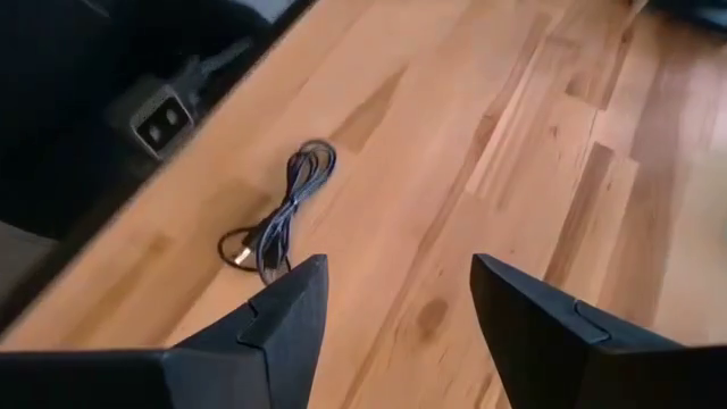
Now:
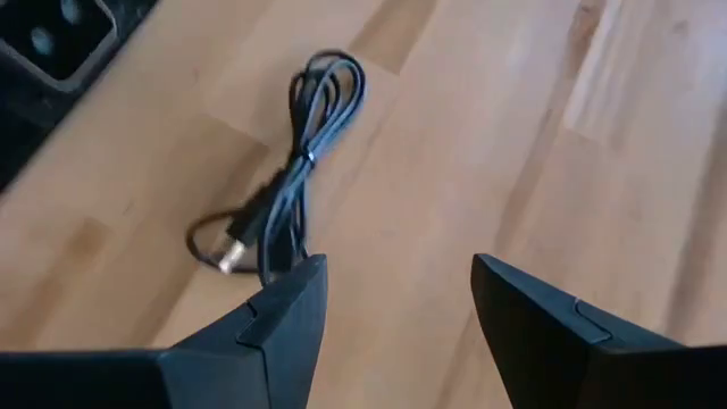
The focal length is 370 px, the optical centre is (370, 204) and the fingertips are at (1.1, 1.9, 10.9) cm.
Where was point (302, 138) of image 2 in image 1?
[291, 191]
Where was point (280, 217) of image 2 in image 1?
[272, 235]
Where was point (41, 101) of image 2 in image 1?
[145, 165]
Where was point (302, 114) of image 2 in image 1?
[292, 176]
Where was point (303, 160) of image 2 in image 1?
[290, 204]
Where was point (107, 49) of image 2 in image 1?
[184, 135]
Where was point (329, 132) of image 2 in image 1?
[309, 187]
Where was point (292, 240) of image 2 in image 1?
[279, 251]
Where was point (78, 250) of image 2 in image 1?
[153, 251]
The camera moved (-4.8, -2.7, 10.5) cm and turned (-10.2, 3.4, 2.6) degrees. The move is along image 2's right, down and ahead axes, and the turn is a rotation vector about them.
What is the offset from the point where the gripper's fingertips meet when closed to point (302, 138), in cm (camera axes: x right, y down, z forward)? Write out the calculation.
In image 1: (291, 191)
Lens distortion: small
Without the rotation = (291, 191) rotated by (10.2, -3.4, -2.6) degrees = (264, 128)
Shift in x = 264 - 302 = -38 px
Pixels from centre = 264 - 370 = -106 px
Depth = (focal length * move right - pixels from centre * move ahead) / shift = (370 * (-4.8) - (-106) * 10.5) / (-38) = (-1776 - (-1113)) / (-38) = -663 / (-38) = 17.4 cm
Right of the camera = (x - centre x) * depth / focal length = (302 - 370) * 17.4 / 370 = -3.2 cm
Down from the camera = (y - centre y) * depth / focal length = (138 - 204) * 17.4 / 370 = -3.1 cm
Offset = (right, down, depth) - fingertips = (-3.2, -3.1, 17.4) - (1.1, 1.9, 10.9) = (-4.3, -5.0, 6.5) cm
Between the fingers? no
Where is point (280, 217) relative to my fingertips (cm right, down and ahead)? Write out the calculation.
In image 1: (272, 235)
Lens distortion: small
Without the rotation = (272, 235) rotated by (10.2, -3.4, -2.6) degrees = (248, 174)
Shift in y = 174 - 217 = -43 px
Pixels from centre = 174 - 204 = -30 px
Depth = (focal length * move down - pixels from centre * move ahead) / shift = (370 * (-2.7) - (-30) * 10.5) / (-43) = (-999 - (-315)) / (-43) = -684 / (-43) = 15.9 cm
Right of the camera = (x - centre x) * depth / focal length = (280 - 370) * 15.9 / 370 = -3.9 cm
Down from the camera = (y - centre y) * depth / focal length = (217 - 204) * 15.9 / 370 = 0.6 cm
Offset = (right, down, depth) - fingertips = (-3.9, 0.6, 15.9) - (1.1, 1.9, 10.9) = (-5.0, -1.3, 5.0) cm
Between the fingers? no
